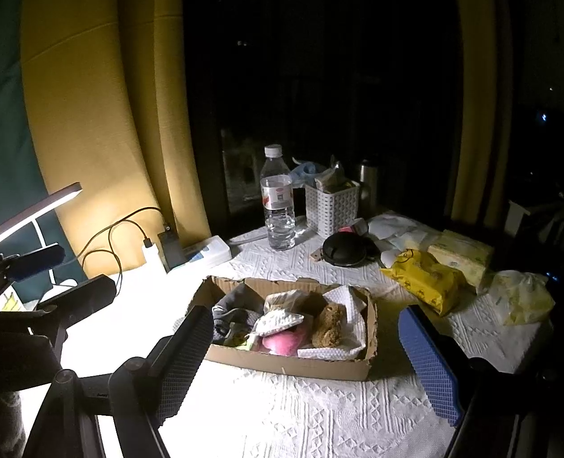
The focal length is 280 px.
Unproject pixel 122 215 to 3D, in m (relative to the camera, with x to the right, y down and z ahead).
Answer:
(-0.306, -0.025, 0.462)

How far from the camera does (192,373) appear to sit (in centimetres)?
9.1

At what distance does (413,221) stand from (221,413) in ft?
1.78

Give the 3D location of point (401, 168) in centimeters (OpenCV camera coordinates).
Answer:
(40.8, -20.9, 86.6)

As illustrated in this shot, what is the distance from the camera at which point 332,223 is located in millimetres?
605

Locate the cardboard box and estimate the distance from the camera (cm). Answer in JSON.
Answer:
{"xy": [310, 367], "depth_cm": 30.8}

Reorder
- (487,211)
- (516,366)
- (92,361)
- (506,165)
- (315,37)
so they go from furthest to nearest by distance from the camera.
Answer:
(487,211) > (506,165) > (315,37) > (92,361) > (516,366)

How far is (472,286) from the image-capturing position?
1.352 feet

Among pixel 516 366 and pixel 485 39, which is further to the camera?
pixel 485 39

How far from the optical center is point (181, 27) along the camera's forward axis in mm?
326

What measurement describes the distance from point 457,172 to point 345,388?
29.26 inches

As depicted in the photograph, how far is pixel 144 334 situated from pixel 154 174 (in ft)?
0.93

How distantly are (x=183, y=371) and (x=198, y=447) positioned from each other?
0.918ft

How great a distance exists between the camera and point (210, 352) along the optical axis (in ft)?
1.11

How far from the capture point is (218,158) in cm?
59.8

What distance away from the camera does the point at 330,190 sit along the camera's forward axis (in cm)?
58.1

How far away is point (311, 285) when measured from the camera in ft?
1.33

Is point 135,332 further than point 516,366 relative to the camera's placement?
Yes
